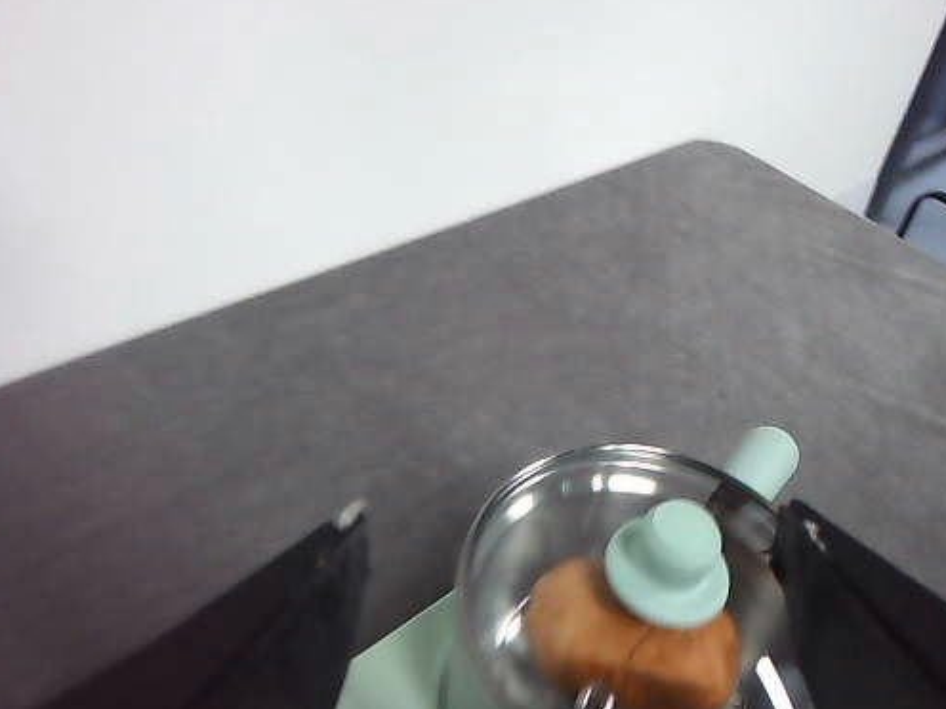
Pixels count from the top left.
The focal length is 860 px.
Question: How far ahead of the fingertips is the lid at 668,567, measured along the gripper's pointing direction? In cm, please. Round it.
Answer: 16 cm

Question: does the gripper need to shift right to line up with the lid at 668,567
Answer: yes

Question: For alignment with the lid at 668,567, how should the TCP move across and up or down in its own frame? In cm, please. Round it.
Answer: right by 3 cm and down by 13 cm

